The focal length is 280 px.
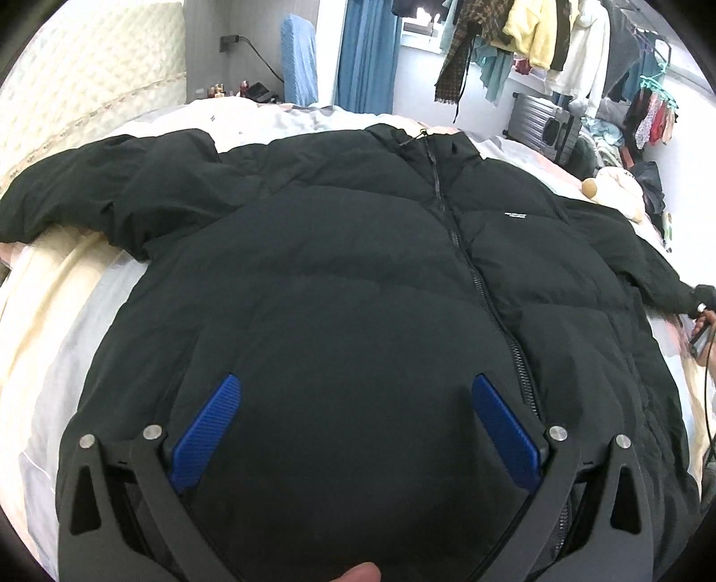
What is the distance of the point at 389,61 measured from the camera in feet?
4.450

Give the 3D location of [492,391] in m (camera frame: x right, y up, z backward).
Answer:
(0.054, -0.038, -0.095)

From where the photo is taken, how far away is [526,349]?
0.555ft

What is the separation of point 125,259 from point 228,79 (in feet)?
4.141

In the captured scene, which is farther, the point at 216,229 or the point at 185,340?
the point at 216,229

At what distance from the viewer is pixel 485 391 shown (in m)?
0.102

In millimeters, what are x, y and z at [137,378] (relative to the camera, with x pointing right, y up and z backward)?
(-125, -47, -115)

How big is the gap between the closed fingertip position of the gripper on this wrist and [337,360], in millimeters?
15

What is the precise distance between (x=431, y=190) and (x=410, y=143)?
105 millimetres

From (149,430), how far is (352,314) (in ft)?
0.417

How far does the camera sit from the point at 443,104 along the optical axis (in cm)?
163.3

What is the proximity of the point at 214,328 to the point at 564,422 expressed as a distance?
22.6 cm

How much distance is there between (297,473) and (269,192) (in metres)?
0.251

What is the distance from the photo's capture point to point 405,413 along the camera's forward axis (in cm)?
12.3

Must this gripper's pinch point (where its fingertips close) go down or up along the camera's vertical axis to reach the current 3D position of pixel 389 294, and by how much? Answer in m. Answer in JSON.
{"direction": "up", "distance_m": 0.036}

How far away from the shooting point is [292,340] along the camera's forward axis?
0.148 metres

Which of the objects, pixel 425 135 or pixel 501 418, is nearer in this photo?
pixel 501 418

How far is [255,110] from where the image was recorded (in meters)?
0.573

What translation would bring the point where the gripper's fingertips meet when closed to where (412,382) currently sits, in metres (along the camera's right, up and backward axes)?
(0.030, -0.010, -0.006)

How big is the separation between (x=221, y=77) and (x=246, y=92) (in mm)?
236

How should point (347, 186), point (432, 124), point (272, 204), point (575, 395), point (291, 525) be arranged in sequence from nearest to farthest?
point (291, 525), point (575, 395), point (272, 204), point (347, 186), point (432, 124)

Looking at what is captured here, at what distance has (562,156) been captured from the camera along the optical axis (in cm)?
125.7

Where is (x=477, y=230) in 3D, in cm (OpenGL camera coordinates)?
(12.7, 6.8, -26.3)

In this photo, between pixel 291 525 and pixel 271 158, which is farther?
pixel 271 158

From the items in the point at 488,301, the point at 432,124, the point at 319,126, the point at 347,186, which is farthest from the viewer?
the point at 432,124

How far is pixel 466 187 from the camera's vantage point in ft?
1.062

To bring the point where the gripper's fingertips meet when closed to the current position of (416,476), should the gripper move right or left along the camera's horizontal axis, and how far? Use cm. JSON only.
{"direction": "right", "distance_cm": 2.7}
